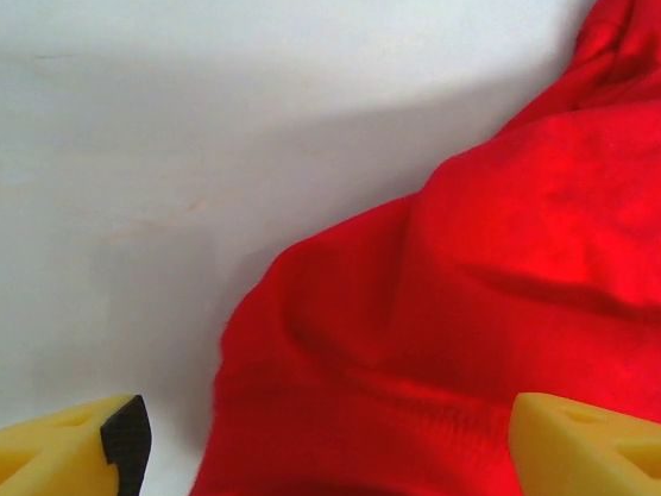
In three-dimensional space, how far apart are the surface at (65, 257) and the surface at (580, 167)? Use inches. 5.5 in
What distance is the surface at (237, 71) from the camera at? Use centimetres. 13.1 cm
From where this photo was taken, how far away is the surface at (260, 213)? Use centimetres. 13.1 cm
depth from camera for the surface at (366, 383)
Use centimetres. 10.7 cm
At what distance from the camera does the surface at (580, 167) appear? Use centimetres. 13.0 cm
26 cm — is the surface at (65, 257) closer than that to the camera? Yes
